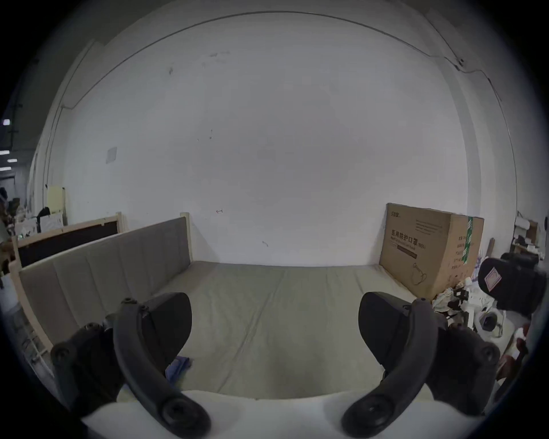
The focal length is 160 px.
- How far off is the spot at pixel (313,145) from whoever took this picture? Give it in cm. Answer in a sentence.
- Looking through the camera, the spot at pixel (313,145) is about 100.5 centimetres away.
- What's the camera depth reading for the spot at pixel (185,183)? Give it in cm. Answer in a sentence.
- Judging by eye, the spot at pixel (185,183) is 108.1 centimetres from the camera.
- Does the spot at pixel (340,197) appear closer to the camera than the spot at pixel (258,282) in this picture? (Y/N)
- N
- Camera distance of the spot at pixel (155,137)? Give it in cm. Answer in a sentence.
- The spot at pixel (155,137) lies at roughly 102.1 centimetres from the camera.
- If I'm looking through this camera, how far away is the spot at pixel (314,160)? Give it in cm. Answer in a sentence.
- The spot at pixel (314,160) lies at roughly 102.2 centimetres from the camera.
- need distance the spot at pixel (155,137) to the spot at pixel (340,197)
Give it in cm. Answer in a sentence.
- The spot at pixel (155,137) and the spot at pixel (340,197) sit about 156.7 centimetres from each other.
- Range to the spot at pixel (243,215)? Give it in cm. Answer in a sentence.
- The spot at pixel (243,215) lies at roughly 110.4 centimetres from the camera.
